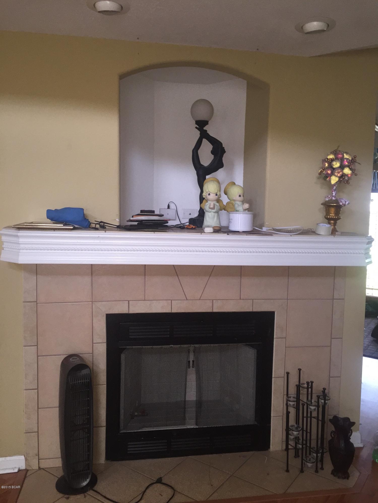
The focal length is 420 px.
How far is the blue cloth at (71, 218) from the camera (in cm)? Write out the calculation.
Opposite edges: (46, 213), (90, 222)
True size ≈ 24.5 cm
Apparent size = √((90 − 46)² + (222 − 213)²) = 45 px
Depth = focal length × true size / apparent size = 420 × 24.5 / 45 = 228.7 cm
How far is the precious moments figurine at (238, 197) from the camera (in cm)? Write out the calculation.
Opposite edges: (232, 181), (232, 211)
True size ≈ 18.3 cm
Apparent size = 211 − 181 = 30 px
Depth = focal length × true size / apparent size = 420 × 18.3 / 30 = 256.2 cm
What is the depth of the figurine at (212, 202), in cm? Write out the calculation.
Opposite edges: (210, 177), (214, 230)
True size ≈ 29.8 cm
Apparent size = √((214 − 210)² + (230 − 177)²) = 53 px
Depth = focal length × true size / apparent size = 420 × 29.8 / 53 = 236.2 cm
